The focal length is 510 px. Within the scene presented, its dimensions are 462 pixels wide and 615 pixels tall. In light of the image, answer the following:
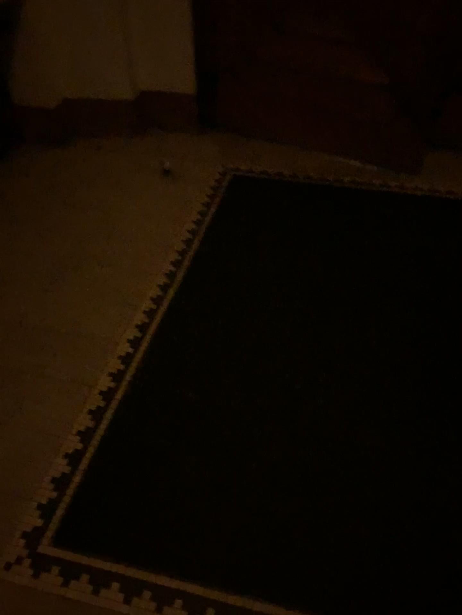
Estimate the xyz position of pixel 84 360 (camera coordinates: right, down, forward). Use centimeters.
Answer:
(-50, 21, 176)

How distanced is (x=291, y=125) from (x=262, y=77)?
30cm

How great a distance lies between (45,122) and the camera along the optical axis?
2916 mm

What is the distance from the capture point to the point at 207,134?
3.03m

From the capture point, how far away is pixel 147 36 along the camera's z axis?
9.21ft

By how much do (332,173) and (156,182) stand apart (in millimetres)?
924

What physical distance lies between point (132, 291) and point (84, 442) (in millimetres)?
682

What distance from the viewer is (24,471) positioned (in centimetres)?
146

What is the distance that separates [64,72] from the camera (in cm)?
282

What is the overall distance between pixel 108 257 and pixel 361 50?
5.05ft

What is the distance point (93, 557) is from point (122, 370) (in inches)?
24.0

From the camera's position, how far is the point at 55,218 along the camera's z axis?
240cm

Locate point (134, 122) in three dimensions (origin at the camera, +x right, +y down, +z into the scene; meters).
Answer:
(-0.57, -1.06, 3.03)

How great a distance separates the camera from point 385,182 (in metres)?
2.62

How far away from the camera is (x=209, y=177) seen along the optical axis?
267 cm

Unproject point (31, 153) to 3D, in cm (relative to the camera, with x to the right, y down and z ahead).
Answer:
(-112, -83, 287)

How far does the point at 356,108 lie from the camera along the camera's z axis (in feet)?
8.54
